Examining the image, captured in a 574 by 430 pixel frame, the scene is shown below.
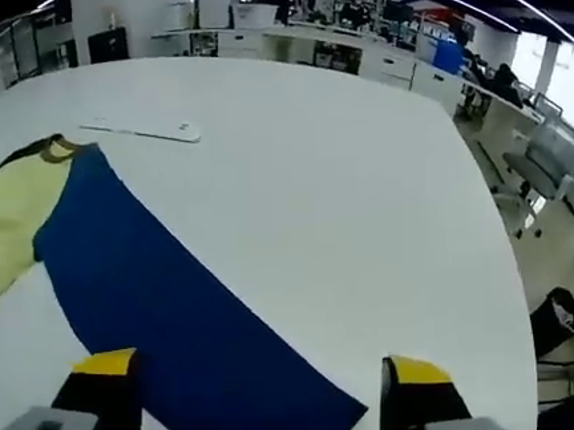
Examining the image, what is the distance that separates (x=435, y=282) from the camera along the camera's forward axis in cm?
22.4

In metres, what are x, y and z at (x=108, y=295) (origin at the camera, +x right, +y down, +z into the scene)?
(-0.135, 0.061, 0.176)

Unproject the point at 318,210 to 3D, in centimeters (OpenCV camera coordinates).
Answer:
(3.1, -0.5, 27.9)

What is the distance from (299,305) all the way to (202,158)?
22.7cm

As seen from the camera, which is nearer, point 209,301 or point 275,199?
point 209,301

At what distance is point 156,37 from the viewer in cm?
221.2

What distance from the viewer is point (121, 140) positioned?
1.207 ft

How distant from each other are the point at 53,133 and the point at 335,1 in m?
5.922

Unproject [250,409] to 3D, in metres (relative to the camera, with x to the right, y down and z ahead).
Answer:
(-0.019, 0.114, 0.135)

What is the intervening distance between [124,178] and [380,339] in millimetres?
316

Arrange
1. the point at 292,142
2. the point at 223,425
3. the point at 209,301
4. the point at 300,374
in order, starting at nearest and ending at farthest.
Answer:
the point at 223,425
the point at 300,374
the point at 209,301
the point at 292,142

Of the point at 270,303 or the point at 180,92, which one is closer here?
the point at 270,303

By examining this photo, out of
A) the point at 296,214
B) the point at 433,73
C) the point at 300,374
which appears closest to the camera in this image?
the point at 300,374

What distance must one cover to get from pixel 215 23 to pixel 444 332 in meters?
2.542

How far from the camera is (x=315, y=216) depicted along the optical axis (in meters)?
0.272

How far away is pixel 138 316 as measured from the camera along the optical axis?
0.555ft

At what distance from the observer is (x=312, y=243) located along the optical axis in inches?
9.65

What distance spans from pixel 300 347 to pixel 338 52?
4759mm

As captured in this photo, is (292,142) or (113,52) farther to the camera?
(113,52)

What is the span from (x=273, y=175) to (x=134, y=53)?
9.090ft

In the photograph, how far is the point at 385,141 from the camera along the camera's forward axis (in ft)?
1.412

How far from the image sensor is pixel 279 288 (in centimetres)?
20.7

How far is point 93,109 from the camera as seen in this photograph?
48.1cm
